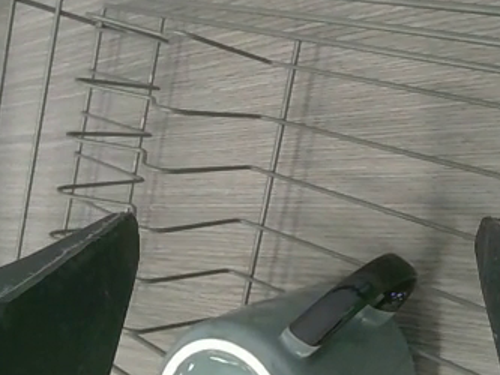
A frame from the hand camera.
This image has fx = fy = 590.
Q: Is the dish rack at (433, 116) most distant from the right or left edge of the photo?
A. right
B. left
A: B. left
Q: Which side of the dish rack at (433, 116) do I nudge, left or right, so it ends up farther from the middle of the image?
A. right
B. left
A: B. left
